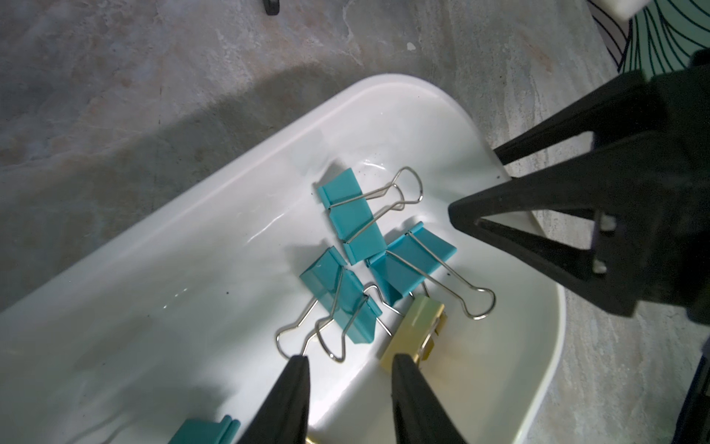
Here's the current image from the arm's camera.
What is the depth gap between the gripper fingertips and the yellow clip seen at (x=425, y=318), along the approach direction only? Tell me briefly.
Still 56 mm.
Q: fingertip offset to the teal binder clip seen at (x=341, y=195) in gripper frame? Tell me briefly.
Travel 6 mm left, 36 mm up and 80 mm forward.
gripper to the yellow clip seen at (x=425, y=318): go left or go right? Tell me briefly.
My answer: right.
